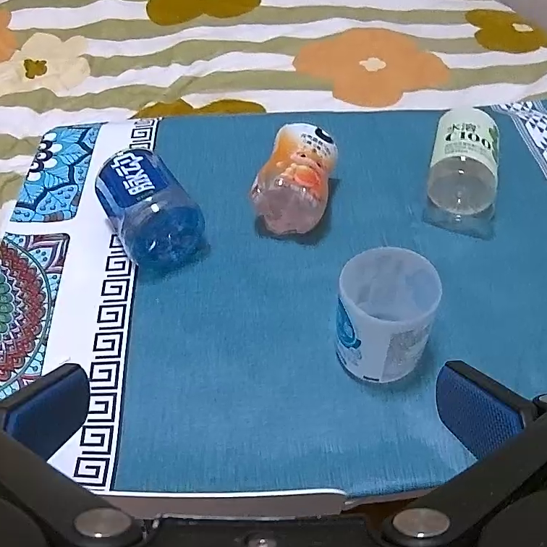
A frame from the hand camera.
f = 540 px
1. Not the length, the width: how wide is the cup in millimeters?
About 60 mm across.
2. What's the span of the cup along its longest direction in millimeters?
It's about 90 mm long.
3. How far away from the viewer does the cup sit in millimeters?
Approximately 344 mm.
